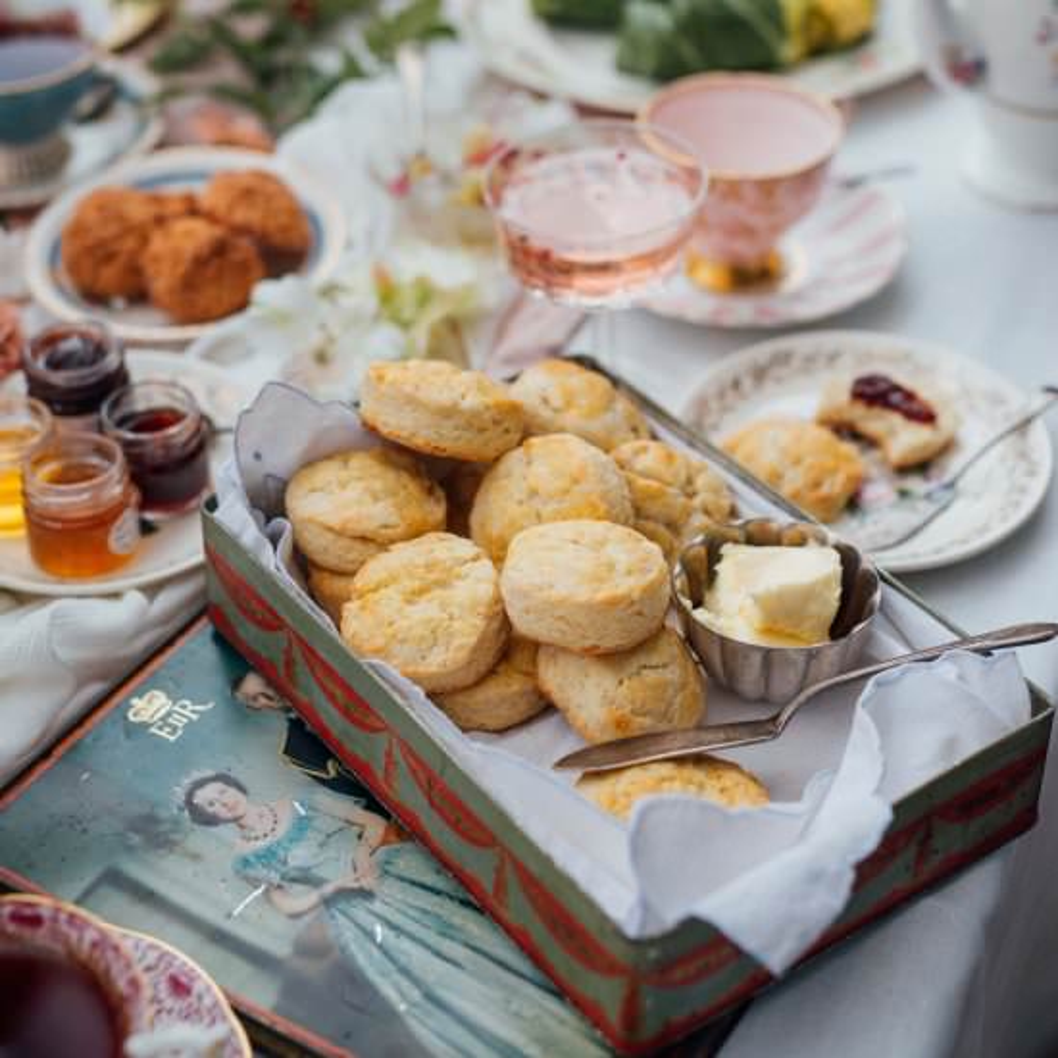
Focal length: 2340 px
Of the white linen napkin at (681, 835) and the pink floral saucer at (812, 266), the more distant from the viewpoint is the pink floral saucer.
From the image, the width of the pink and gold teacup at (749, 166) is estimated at 10 cm.
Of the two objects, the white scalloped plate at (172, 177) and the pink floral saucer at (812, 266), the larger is the white scalloped plate.
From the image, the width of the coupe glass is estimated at 10 cm.
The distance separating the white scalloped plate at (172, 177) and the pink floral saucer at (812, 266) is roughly 34 cm.
